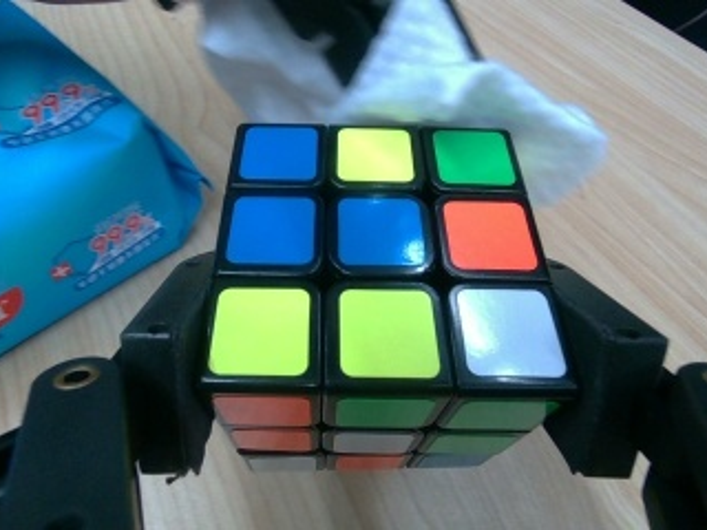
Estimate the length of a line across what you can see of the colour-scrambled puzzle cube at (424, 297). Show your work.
Actual size ≈ 4.9 cm
Opposite edges: (213, 297), (551, 297)
Apparent size = 551 - 213 = 338 px
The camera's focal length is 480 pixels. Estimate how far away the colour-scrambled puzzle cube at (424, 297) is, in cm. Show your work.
Depth = focal length * actual size / apparent size = 480 * 4.9 / 338 = 7.0 cm
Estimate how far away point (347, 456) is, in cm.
9.0
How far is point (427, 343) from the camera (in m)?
0.06
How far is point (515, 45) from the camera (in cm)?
33.1
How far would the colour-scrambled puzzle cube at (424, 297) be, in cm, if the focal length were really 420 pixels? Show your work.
Depth = focal length * actual size / apparent size = 420 * 4.9 / 338 = 6.1 cm
